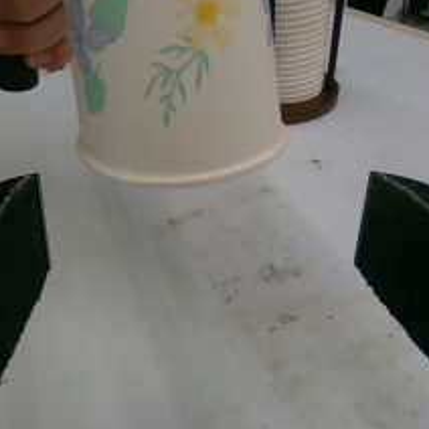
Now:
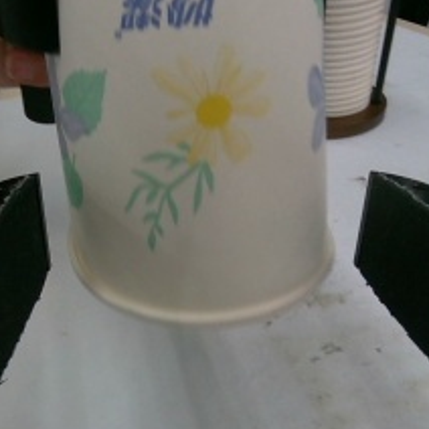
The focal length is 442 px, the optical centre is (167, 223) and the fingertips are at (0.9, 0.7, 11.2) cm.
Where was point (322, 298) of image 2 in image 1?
[279, 273]
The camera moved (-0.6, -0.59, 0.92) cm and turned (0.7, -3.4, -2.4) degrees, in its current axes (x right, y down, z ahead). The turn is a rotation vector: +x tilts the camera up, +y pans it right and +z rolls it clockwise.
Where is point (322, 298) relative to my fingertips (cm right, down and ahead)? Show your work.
In image 1: (279, 273)
Lens distortion: small
Without the rotation = (279, 273) rotated by (-0.7, 3.4, 2.4) degrees = (305, 285)
Disparity in x = 305 - 322 = -17 px
Pixels from centre = 305 - 167 = 138 px
Depth = (focal length × move right - pixels from centre × move ahead) / disparity = (442 × (-0.6) - 138 × 0.92) / (-17) = (-265.2 - 126.96) / (-17) = -392.16 / (-17) = 23.1 cm
Right of the camera = (x - centre x) × depth / focal length = (322 - 167) × 23.1 / 442 = 8.1 cm
Down from the camera = (y - centre y) × depth / focal length = (298 - 223) × 23.1 / 442 = 3.9 cm
Offset = (right, down, depth) - fingertips = (8.1, 3.9, 23.1) - (0.9, 0.7, 11.2) = (7.2, 3.2, 11.9) cm
Is that point where the fingertips would close? no
